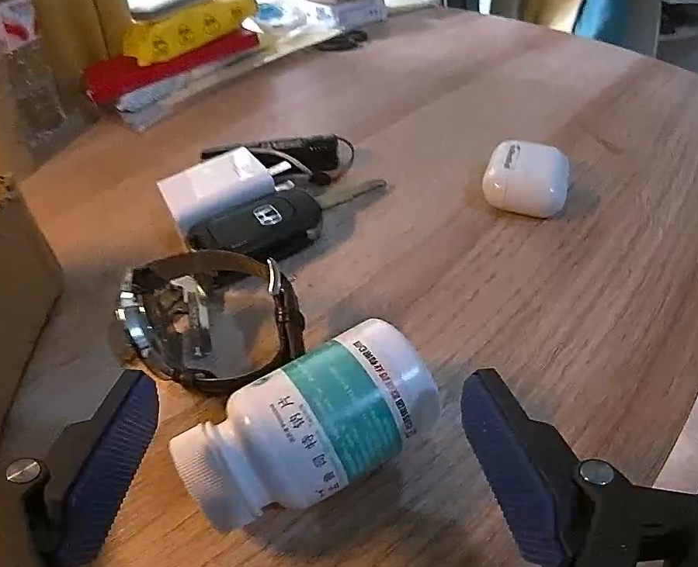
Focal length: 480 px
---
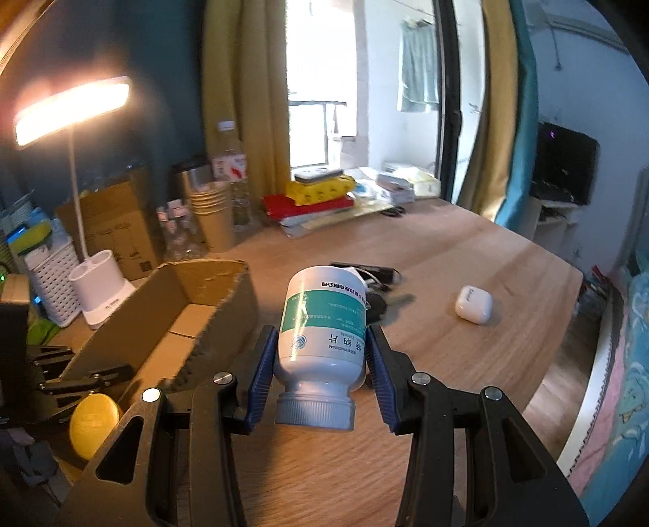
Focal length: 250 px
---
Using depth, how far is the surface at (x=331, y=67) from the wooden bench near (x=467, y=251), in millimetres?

2227 millimeters

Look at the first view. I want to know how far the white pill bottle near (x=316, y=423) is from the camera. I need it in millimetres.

125 millimeters

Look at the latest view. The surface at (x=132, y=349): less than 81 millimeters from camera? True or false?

false

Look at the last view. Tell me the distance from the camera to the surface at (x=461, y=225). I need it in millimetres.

463 millimeters

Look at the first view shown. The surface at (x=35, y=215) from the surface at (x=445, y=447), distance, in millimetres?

317 millimeters

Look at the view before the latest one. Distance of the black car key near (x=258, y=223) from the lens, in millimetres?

225 millimeters

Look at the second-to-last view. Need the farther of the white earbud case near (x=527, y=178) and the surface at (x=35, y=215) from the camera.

the surface at (x=35, y=215)

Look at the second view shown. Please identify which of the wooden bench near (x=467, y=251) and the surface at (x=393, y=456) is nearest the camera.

the surface at (x=393, y=456)

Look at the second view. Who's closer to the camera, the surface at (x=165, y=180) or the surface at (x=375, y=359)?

the surface at (x=375, y=359)

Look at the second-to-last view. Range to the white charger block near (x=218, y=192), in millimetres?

234 millimeters

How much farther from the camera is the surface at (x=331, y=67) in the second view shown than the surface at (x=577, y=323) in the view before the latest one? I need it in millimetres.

1553 millimeters

